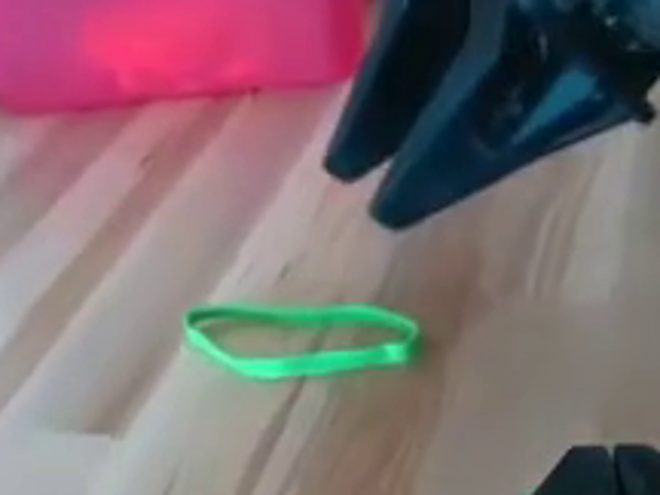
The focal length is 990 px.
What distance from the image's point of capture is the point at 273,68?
0.46m

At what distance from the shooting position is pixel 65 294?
0.36 m

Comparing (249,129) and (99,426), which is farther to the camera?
(249,129)

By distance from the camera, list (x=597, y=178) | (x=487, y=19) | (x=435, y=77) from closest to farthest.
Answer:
(x=487, y=19) < (x=435, y=77) < (x=597, y=178)

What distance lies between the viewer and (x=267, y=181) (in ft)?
1.32

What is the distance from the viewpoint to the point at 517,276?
1.075 ft

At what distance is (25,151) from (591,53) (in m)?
0.29

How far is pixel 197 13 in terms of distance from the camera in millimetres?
446

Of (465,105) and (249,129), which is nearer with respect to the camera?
(465,105)

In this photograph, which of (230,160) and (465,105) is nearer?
(465,105)

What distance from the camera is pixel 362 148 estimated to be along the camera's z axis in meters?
0.30

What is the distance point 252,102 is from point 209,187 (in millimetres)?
70

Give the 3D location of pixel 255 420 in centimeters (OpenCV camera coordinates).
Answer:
(-2.1, 5.0, 29.5)

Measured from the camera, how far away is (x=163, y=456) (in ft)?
0.95

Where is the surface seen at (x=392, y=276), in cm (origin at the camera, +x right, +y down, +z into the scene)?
(2.2, 1.0, 34.0)

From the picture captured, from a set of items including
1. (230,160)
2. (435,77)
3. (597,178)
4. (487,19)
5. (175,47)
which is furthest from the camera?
(175,47)

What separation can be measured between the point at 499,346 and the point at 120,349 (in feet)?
0.40

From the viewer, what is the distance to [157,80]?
1.536 ft

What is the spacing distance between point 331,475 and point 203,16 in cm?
24.2

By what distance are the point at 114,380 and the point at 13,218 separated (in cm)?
11.7

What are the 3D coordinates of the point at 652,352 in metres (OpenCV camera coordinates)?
(0.096, 0.031, 0.285)

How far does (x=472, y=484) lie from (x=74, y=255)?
189 mm

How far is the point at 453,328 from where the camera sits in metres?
0.31
